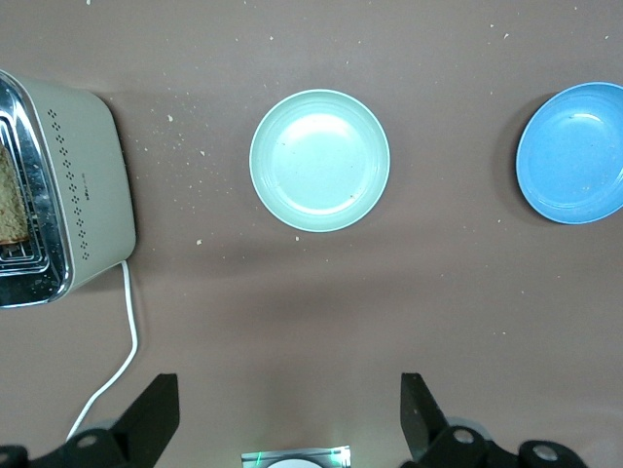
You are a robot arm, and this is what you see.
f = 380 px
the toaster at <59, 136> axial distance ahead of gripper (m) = 0.250
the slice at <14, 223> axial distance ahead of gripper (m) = 0.231
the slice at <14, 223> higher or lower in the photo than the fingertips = higher
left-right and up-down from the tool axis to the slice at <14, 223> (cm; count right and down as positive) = -30.3, -5.7
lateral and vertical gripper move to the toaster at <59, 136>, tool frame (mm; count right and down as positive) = -263, -149
